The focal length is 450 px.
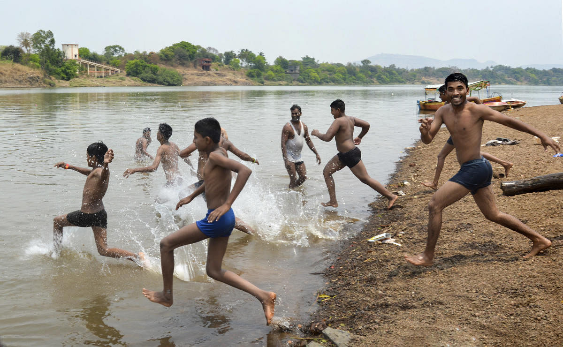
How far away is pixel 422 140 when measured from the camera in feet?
15.6

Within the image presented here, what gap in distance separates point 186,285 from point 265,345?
1668mm

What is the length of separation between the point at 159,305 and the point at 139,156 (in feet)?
25.5

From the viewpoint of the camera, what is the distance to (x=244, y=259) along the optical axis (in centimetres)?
616

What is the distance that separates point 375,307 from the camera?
4203 mm

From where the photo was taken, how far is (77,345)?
13.2 ft

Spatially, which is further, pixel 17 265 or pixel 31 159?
pixel 31 159

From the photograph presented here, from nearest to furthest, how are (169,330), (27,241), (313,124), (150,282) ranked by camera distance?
(169,330) < (150,282) < (27,241) < (313,124)

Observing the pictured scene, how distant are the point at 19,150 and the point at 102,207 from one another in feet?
33.9

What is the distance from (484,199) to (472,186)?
0.69ft

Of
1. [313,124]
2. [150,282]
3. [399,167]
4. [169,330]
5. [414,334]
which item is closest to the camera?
[414,334]

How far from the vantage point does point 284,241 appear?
6.78m

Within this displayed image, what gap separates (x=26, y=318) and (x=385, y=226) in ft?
15.8

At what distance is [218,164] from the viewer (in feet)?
12.8

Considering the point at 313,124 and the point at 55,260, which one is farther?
the point at 313,124

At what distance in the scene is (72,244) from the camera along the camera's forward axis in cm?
631

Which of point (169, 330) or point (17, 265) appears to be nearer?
point (169, 330)

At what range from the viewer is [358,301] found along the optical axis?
14.5 ft

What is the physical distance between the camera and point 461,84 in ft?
14.5

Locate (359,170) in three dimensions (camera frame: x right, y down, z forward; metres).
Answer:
(1.33, -0.05, 7.76)

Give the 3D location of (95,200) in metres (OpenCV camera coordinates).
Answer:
(-2.17, 0.32, 5.30)

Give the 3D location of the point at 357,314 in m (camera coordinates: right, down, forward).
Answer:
(0.70, 1.29, 4.17)

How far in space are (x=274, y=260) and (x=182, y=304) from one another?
62.6 inches
